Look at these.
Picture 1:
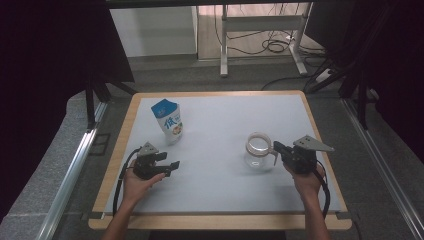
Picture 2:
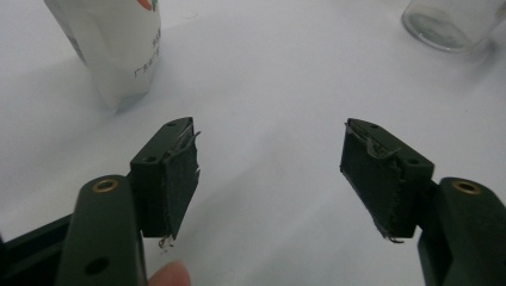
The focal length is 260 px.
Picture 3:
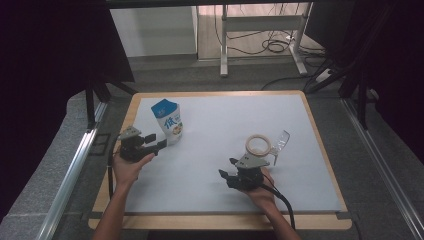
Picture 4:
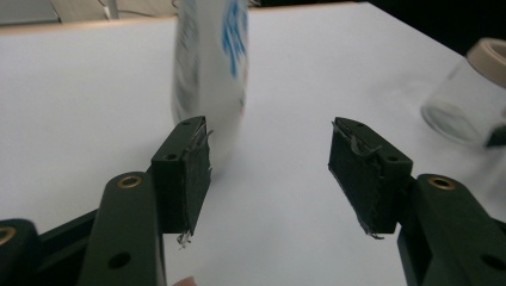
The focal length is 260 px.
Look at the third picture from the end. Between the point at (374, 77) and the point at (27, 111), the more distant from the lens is the point at (374, 77).
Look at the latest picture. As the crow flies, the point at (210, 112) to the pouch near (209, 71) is 27 mm.
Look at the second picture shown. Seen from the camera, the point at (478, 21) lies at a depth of 231 mm.
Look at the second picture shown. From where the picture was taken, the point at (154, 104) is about 169 mm away.
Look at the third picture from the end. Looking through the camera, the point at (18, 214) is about 122 mm away.
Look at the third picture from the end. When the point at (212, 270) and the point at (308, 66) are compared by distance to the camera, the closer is the point at (212, 270).
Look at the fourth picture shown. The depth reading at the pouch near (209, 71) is 133 mm.
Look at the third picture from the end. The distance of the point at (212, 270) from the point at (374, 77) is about 196 mm.
